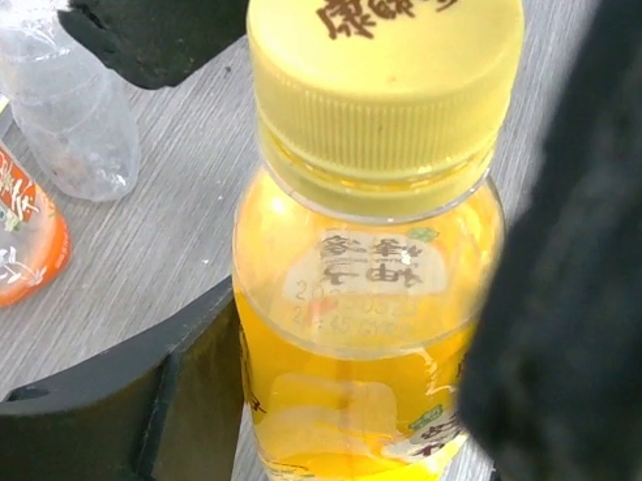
the yellow cap near 384,33-the spot at pixel 110,387 closer to camera: yellow cap near 384,33
further back: the spot at pixel 33,280 or the spot at pixel 428,344: spot at pixel 33,280
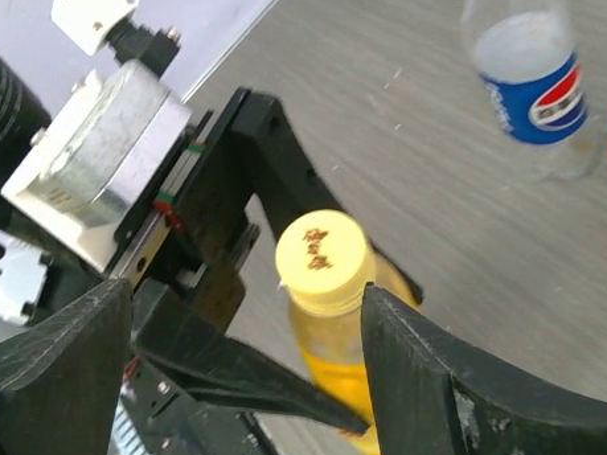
the spot at pixel 388,279-the spot at pixel 69,201 closer to camera: spot at pixel 69,201
further back: the Pepsi bottle near 524,58 or the spot at pixel 80,193: Pepsi bottle near 524,58
